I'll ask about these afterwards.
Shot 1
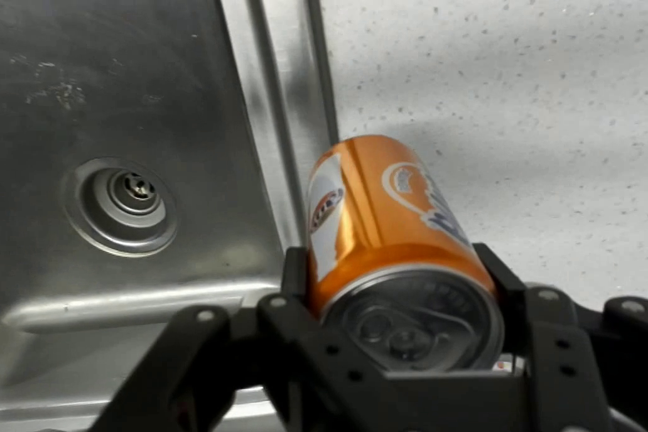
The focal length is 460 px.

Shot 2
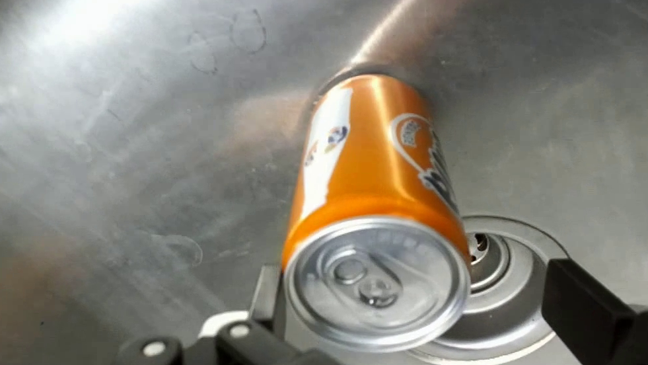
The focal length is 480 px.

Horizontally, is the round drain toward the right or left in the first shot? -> left
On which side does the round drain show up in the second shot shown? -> right
